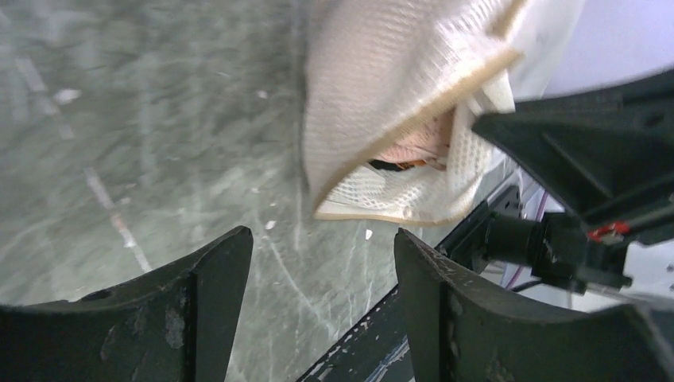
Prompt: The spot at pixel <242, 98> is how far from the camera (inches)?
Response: I'd estimate 9.2 in.

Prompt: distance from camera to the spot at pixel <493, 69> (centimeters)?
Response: It's about 14.5 cm away.

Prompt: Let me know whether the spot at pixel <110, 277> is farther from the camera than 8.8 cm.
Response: yes

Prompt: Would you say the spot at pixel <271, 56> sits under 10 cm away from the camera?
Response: no

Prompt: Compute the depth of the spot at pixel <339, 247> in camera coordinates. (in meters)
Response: Somewhere near 0.303 m.

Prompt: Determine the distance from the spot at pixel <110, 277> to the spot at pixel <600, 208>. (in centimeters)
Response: Roughly 27.2 cm in a straight line.

